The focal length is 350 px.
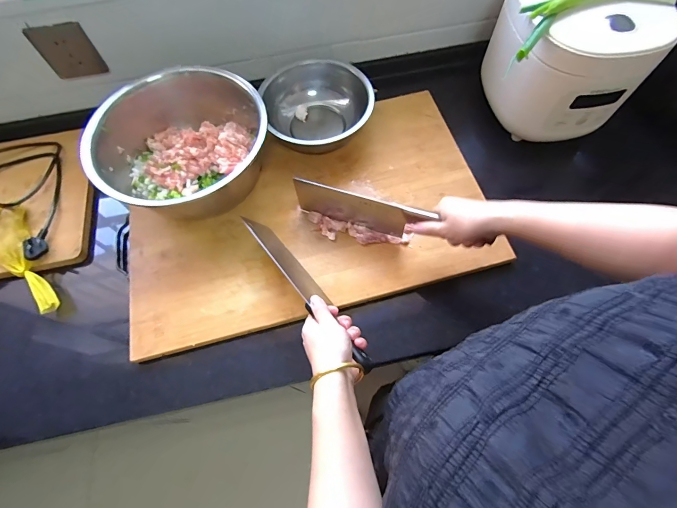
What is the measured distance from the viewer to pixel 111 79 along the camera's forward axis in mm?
644

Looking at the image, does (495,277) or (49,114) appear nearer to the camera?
(495,277)

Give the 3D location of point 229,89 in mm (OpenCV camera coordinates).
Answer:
(-185, -281, 590)

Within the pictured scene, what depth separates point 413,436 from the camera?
0.755 feet

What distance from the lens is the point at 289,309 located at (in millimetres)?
521

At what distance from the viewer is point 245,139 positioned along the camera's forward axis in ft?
1.94

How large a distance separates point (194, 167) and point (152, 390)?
0.35 m

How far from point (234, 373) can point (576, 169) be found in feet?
2.50

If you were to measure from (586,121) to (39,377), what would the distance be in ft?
3.09

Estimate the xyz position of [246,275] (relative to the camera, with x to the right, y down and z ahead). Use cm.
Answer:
(-14.5, 3.3, 54.7)

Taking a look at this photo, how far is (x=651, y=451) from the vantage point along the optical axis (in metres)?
0.15

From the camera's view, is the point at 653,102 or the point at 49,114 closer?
the point at 653,102

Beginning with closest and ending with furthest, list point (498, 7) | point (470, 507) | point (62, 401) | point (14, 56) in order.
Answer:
point (470, 507) → point (62, 401) → point (14, 56) → point (498, 7)

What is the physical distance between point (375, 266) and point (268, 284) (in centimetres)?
17.0

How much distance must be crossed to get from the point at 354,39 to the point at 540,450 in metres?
0.75

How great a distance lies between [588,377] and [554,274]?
40.6 cm

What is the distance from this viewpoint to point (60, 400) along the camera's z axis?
49.3cm

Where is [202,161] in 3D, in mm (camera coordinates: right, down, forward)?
(-228, -156, 579)

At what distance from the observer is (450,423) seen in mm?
207

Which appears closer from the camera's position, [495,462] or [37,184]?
[495,462]

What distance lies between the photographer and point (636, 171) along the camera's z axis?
2.231ft

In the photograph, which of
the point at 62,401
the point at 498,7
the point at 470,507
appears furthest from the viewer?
the point at 498,7

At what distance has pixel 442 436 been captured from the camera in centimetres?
20.3
